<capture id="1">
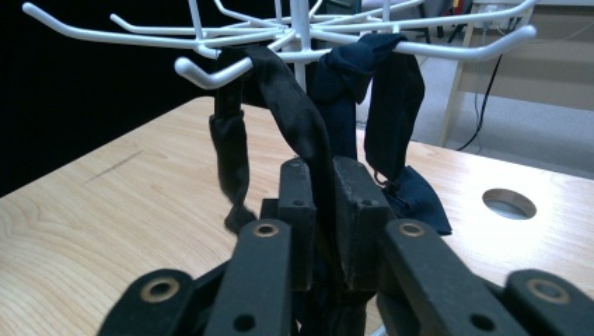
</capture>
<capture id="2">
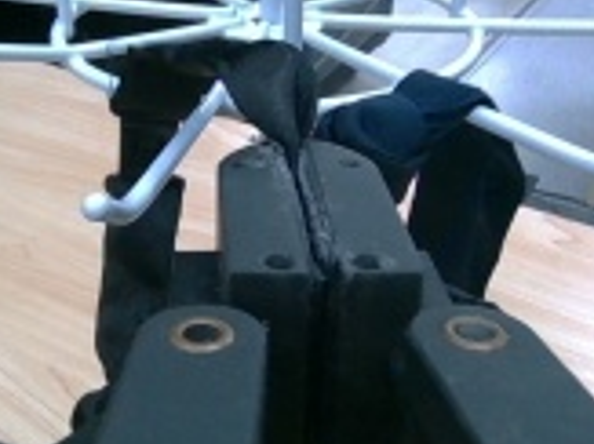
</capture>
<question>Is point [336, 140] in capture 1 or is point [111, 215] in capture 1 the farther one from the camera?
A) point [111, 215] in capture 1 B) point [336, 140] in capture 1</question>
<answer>A</answer>
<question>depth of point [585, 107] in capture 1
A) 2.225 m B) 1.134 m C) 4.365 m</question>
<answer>B</answer>
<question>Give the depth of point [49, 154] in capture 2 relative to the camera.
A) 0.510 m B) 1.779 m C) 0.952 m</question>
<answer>A</answer>
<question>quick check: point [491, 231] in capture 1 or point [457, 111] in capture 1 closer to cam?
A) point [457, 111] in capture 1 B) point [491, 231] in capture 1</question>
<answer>B</answer>
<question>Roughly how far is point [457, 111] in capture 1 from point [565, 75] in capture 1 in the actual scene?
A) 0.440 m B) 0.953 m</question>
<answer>A</answer>
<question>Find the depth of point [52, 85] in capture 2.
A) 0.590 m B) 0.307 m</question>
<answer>A</answer>
